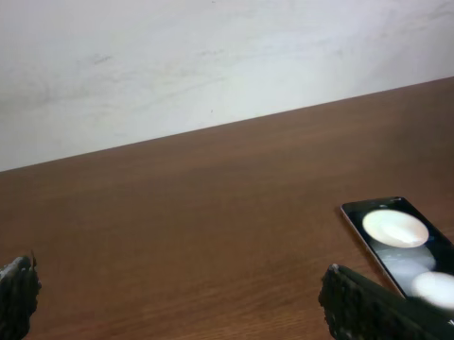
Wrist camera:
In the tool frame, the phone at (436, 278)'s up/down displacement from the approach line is 12.4 cm down.
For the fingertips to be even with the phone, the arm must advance 12.1 cm.
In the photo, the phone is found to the right of the gripper.
